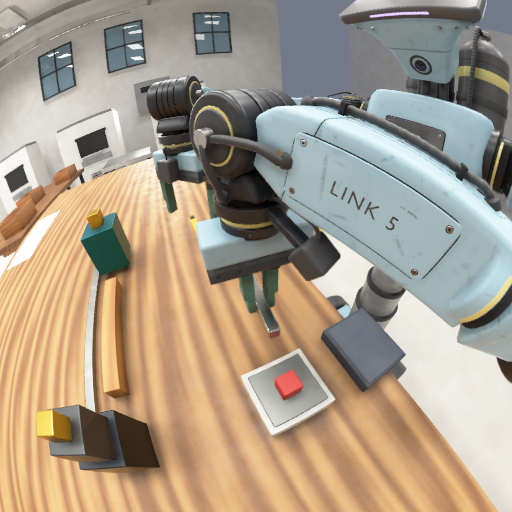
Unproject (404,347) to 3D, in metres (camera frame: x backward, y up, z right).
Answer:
(-1.112, -0.582, 0.945)

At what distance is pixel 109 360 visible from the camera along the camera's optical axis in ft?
1.025

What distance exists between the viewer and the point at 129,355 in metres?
0.360

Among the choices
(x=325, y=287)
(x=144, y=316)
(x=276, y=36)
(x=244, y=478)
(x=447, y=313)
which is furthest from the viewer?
(x=276, y=36)

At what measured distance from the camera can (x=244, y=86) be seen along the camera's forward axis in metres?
4.851

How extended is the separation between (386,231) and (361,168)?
0.034m

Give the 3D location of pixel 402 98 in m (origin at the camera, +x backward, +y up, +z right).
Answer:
(-0.289, 0.308, 0.286)

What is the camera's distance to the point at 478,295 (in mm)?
66

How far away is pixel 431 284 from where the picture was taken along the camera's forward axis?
0.300 ft

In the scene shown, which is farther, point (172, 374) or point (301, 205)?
point (172, 374)

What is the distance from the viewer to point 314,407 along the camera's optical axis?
24.3 cm

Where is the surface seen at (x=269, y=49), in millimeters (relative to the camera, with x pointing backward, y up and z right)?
(-4340, 5816, 380)

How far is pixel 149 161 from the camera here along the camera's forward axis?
1.590m

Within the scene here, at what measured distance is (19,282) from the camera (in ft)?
1.747

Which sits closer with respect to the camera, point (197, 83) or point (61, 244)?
point (197, 83)

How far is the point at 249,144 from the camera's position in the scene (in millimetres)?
116

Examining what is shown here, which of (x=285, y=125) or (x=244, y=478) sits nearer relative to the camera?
(x=285, y=125)

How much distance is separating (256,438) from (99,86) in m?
6.441

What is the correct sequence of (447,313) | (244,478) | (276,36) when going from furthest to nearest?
1. (276,36)
2. (244,478)
3. (447,313)

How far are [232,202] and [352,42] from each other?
33.713 ft

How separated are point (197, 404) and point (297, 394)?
0.163m

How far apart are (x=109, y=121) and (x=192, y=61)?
2706 mm

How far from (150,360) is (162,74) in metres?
6.146
